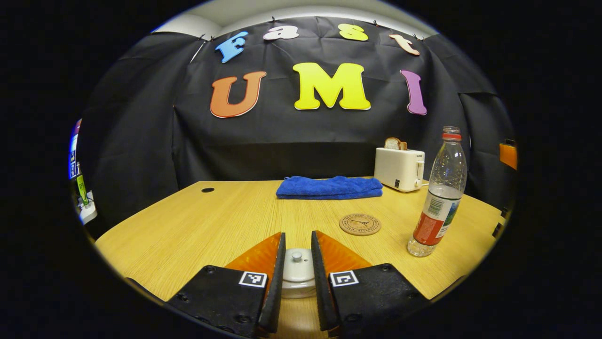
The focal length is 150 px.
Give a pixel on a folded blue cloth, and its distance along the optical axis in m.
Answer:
[329, 187], 0.457 m

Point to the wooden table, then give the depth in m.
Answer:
(197, 226), 0.253 m

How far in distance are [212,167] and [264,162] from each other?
10.69 inches

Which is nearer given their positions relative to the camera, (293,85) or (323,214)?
(323,214)

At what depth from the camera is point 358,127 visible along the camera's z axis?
22.88 inches

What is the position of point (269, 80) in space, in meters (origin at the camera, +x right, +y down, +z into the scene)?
(-0.143, -0.494, 0.586)

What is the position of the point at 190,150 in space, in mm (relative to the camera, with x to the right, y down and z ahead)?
(-572, -125, 634)

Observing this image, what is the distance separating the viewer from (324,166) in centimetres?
63.2

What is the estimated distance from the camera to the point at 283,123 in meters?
0.600

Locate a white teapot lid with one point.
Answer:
(297, 266)

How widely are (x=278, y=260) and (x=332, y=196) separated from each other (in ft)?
1.202

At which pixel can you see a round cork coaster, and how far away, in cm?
(360, 224), 27.3 cm

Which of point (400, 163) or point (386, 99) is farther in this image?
point (386, 99)

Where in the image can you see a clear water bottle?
(439,193)

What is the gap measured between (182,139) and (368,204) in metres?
0.907

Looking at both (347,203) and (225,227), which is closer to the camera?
(225,227)

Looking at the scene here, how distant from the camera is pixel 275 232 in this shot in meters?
0.265

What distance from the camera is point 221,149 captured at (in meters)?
0.624

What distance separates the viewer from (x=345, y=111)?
0.578 m

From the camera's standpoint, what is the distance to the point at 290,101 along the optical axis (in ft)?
1.942

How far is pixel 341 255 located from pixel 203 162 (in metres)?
0.768

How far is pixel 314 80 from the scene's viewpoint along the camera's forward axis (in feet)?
1.845

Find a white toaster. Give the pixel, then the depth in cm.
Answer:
[400, 168], 41.7 cm
